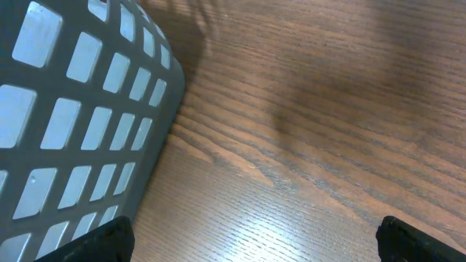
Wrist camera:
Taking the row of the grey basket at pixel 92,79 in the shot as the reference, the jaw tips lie below it.
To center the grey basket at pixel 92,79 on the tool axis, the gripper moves 3.0 in left and 1.8 in up.
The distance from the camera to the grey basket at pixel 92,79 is 4.9 in.
